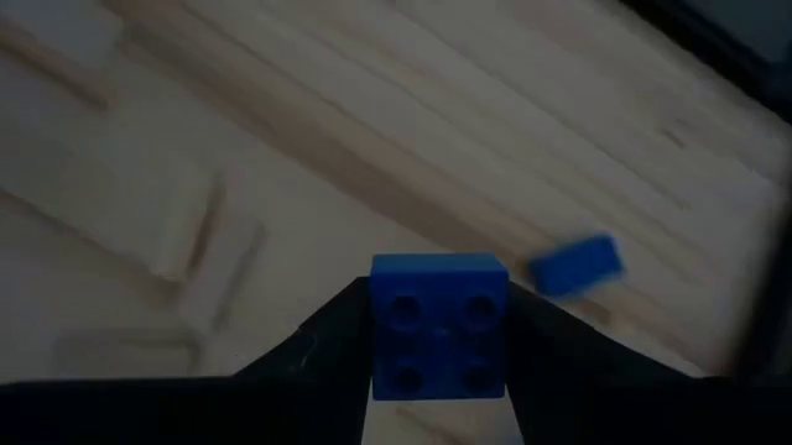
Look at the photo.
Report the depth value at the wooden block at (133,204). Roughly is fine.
26 centimetres.
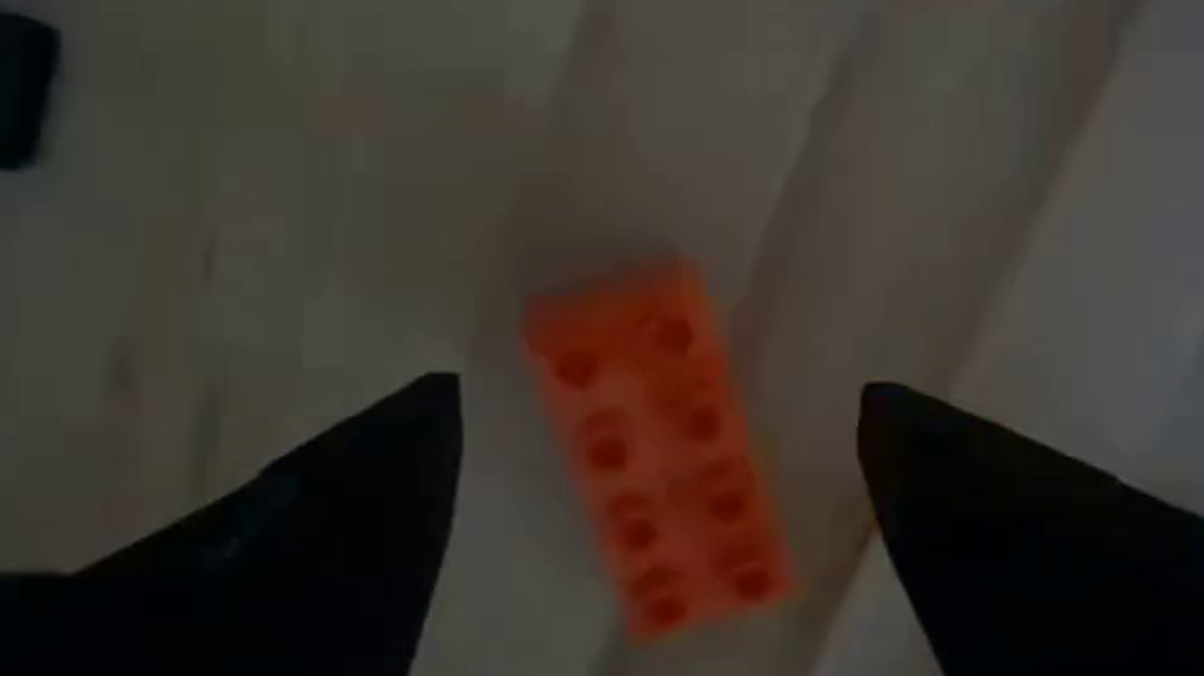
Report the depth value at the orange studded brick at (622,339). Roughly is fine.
14 centimetres.
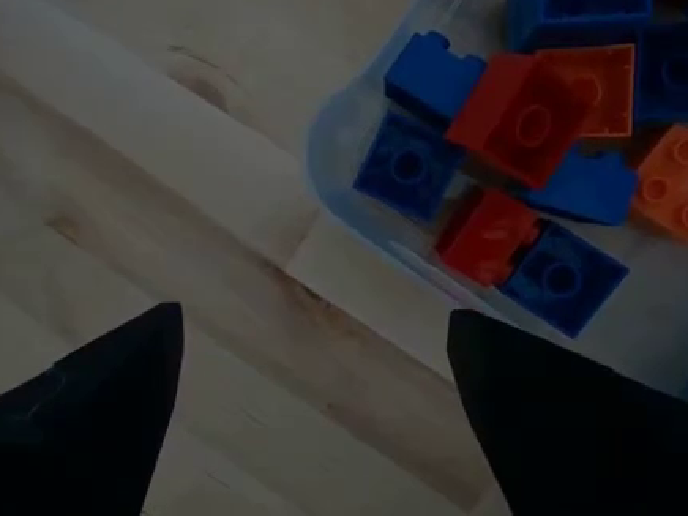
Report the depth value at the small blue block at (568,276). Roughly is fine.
19 centimetres.
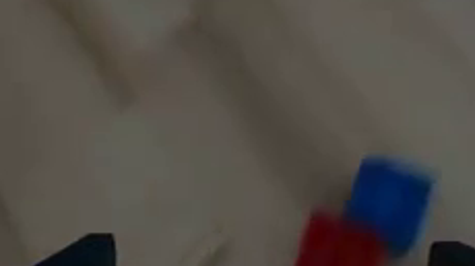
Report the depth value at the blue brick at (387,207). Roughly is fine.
29 centimetres.
